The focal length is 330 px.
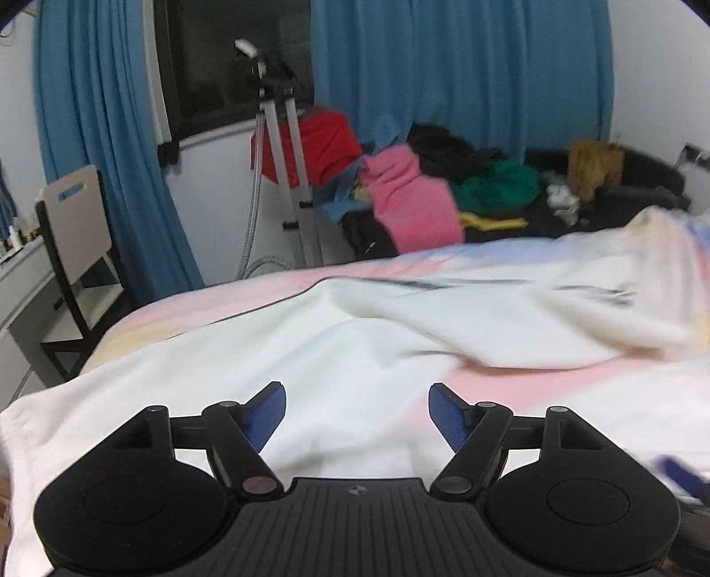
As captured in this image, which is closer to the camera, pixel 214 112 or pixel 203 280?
pixel 214 112

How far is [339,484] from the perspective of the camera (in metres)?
0.061

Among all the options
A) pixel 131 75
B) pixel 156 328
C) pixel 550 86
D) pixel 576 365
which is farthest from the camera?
pixel 550 86

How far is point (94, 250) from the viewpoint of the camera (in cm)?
98.0

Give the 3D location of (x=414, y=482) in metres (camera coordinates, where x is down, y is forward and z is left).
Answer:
(0.036, 0.061, -0.012)

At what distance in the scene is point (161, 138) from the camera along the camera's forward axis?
130.9 centimetres

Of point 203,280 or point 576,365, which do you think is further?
point 203,280

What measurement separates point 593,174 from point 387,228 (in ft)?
3.475

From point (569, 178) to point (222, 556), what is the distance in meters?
1.810

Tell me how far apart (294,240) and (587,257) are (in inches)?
35.55

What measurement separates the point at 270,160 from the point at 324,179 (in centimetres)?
22.3

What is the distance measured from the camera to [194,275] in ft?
5.518

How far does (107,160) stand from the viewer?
121.0cm

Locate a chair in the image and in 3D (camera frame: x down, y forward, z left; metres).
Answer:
(75, 249), at (-0.215, 0.868, 1.016)

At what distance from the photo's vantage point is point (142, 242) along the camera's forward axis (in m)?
1.446

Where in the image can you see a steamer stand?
(284, 147)

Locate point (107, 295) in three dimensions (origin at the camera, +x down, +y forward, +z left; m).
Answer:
(-0.057, 1.126, 1.063)

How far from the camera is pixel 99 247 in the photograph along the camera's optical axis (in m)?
1.009

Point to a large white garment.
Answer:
(337, 346)

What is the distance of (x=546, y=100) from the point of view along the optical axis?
1249mm

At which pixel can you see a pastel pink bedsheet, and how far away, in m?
(510,386), 0.302 m
